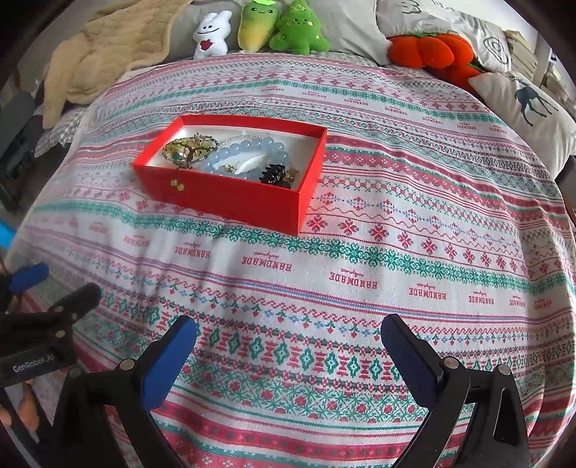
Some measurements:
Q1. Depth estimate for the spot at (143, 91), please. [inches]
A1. 13.4 in

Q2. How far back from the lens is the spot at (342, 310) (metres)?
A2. 0.162 m

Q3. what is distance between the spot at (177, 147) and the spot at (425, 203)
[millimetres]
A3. 261 mm

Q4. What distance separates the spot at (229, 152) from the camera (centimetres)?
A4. 19.0 cm

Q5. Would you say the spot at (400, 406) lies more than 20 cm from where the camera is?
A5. No

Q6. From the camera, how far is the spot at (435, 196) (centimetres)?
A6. 21.0 cm

